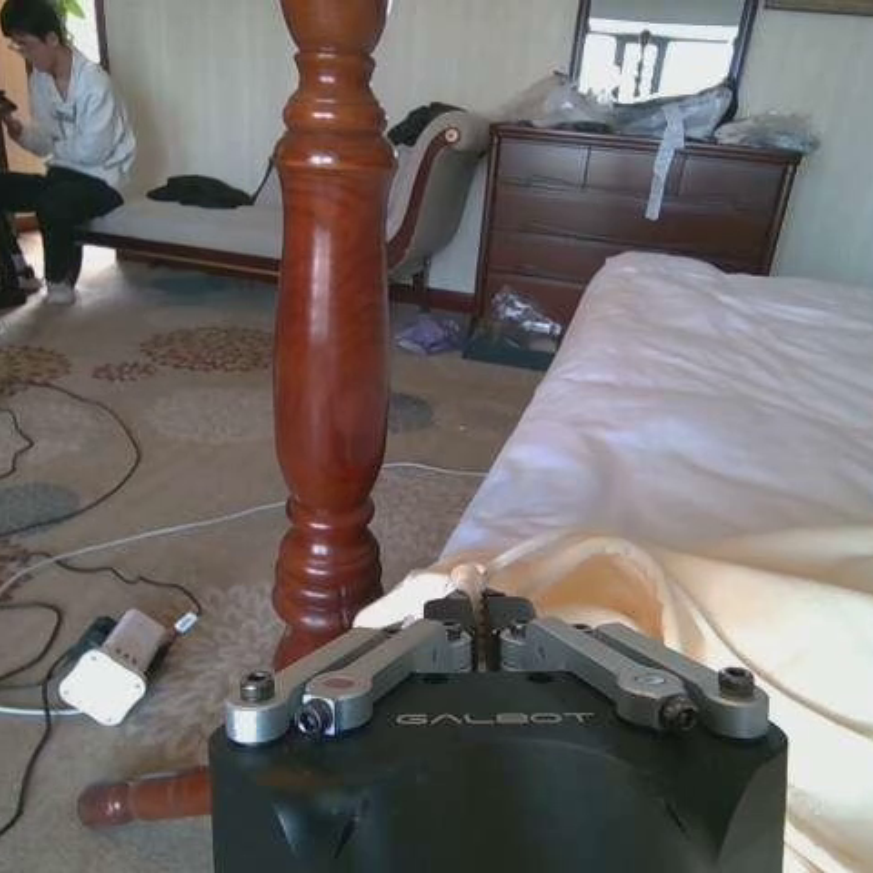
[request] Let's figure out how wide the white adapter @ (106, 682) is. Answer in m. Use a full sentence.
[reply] A gripper closing on the white adapter @ (106, 682) needs an opening of about 0.092 metres.
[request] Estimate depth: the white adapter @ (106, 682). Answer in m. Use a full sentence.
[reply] The camera is separated from the white adapter @ (106, 682) by 1.033 metres.
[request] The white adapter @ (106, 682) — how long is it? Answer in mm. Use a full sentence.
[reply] Measured along its longest side, the white adapter @ (106, 682) is about 174 millimetres.
